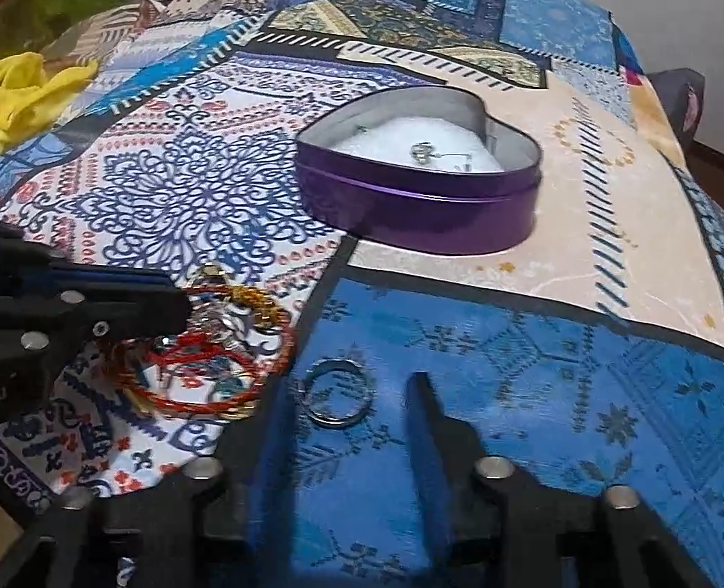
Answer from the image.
The surface at (279, 115) lies at roughly 0.25 m from the camera.
The segment joining the surface at (223, 479) and the surface at (263, 292) has a length of 0.09 m.
From the look of it, the surface at (365, 435) is 0.12 m from the camera.
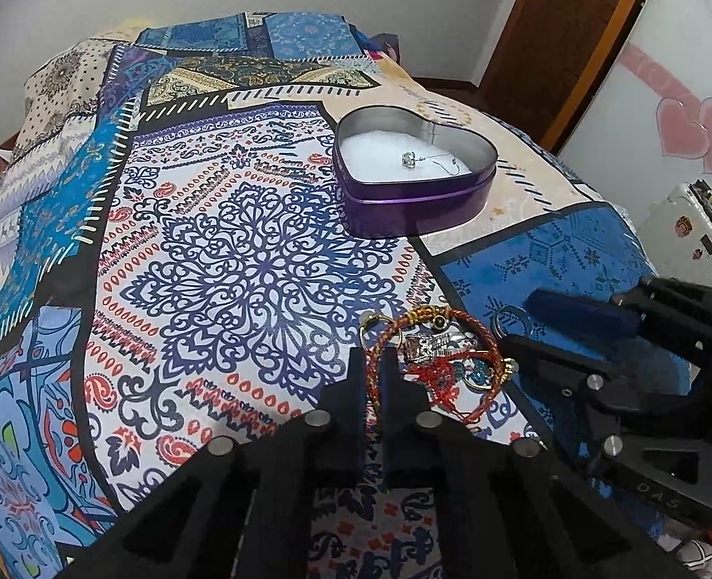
The surface at (494, 74) lies at roughly 1.56 m from the camera.
The segment joining the surface at (462, 156) and the surface at (117, 321) has a length of 0.21 m.
From the look of it, the surface at (492, 91) is 1.64 m from the camera.
